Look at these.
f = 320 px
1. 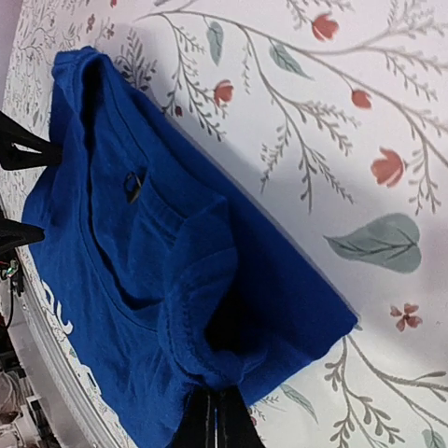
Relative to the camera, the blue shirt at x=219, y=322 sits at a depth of 13 cm.
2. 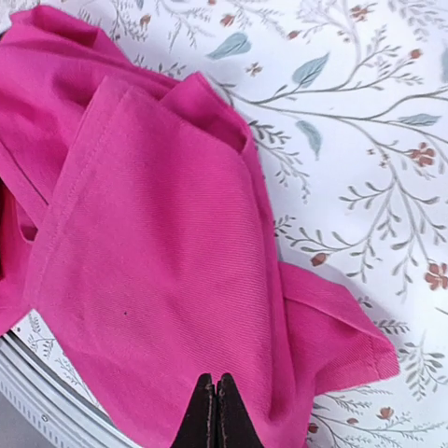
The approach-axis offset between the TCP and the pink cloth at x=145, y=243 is 11 cm.
